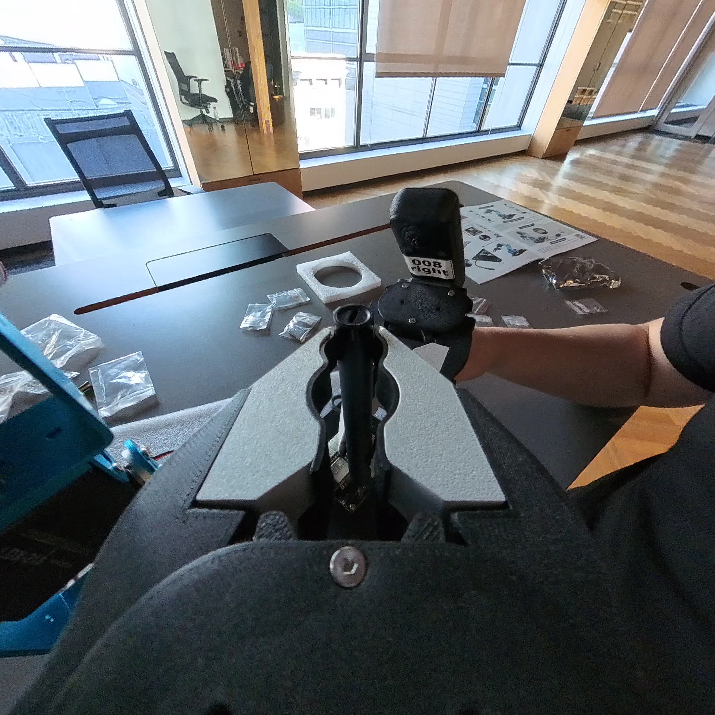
The range from the camera to point (229, 213) is 1.63 meters.
Point (55, 385) lies at a distance from point (159, 99) of about 3.50 meters.
Between point (55, 385) and point (406, 133), the nearer to the camera turns out to be point (55, 385).
From the lens, point (542, 48) is about 4.65 meters away.
From where the picture was taken, point (173, 165) is about 2.90 meters away.
Point (406, 133) and point (542, 48) are 2.78 meters apart.
Point (43, 181) and point (173, 165) sit about 1.00 meters from each other.
Measured from the camera, point (43, 181) is 2.48 meters away.
